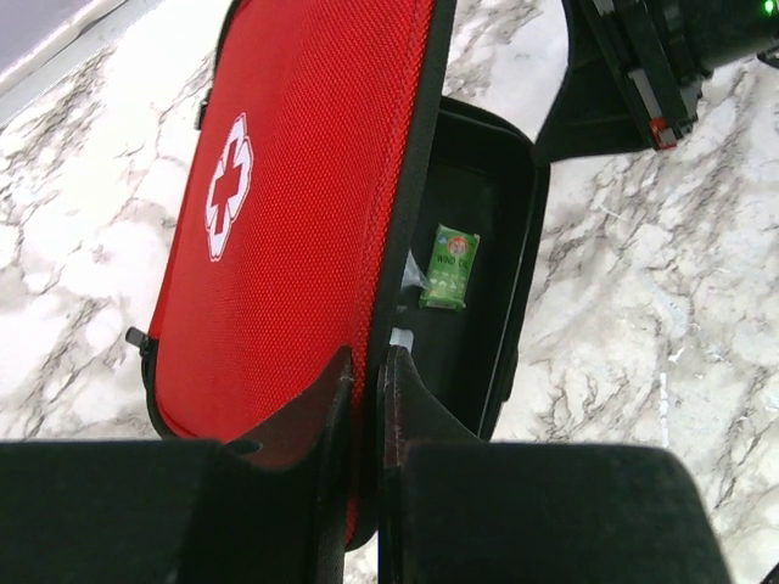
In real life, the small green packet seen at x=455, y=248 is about 6.1 cm long.
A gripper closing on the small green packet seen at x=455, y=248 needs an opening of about 3.3 cm.
